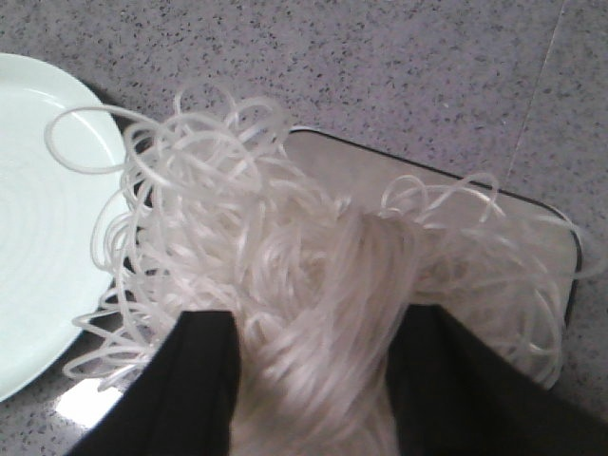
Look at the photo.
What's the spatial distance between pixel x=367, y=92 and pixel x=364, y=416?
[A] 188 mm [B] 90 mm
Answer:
A
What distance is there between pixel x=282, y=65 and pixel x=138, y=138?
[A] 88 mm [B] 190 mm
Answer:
A
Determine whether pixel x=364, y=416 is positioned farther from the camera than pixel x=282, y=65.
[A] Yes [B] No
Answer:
B
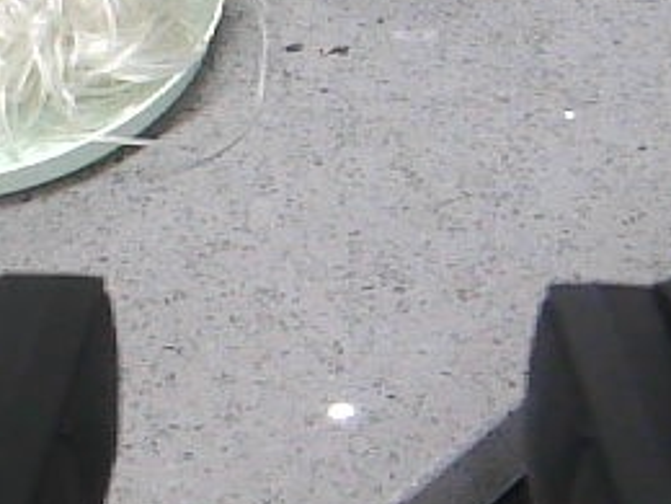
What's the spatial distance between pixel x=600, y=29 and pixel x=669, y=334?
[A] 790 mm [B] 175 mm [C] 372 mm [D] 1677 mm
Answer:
C
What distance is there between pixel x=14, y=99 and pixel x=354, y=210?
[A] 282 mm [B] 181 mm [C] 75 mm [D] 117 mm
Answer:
D
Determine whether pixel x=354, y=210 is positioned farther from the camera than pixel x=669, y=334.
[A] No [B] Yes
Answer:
B
